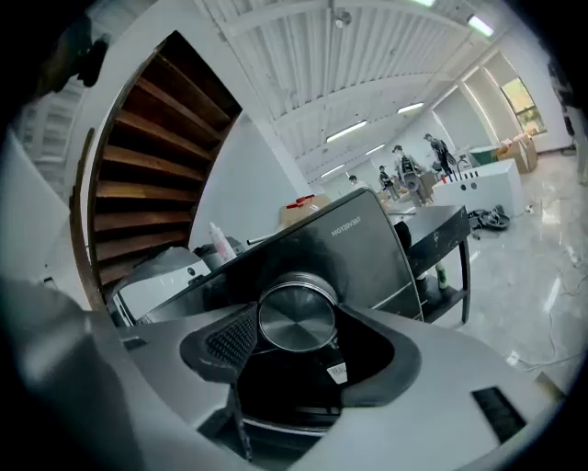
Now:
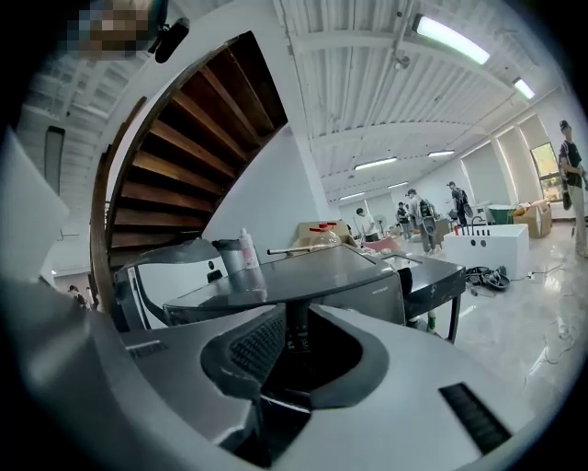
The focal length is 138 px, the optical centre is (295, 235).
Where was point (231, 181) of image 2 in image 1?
[200, 184]
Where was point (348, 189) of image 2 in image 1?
[326, 164]
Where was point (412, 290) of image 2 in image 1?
[413, 243]
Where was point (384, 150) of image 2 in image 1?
[352, 115]
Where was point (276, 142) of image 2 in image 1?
[236, 132]
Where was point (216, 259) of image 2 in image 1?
[196, 265]
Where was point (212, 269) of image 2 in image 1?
[193, 275]
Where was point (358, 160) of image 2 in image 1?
[328, 132]
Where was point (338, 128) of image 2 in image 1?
[298, 103]
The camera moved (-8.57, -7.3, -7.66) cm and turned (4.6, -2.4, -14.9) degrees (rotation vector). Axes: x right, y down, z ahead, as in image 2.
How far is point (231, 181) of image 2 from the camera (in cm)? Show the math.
Same point in image 1: (200, 184)
Lens distortion: too large to triangulate
Depth by eye ~ 172.9 cm
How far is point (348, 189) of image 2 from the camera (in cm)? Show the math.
Same point in image 1: (326, 164)
Lens distortion: too large to triangulate
Depth by eye ~ 506.1 cm
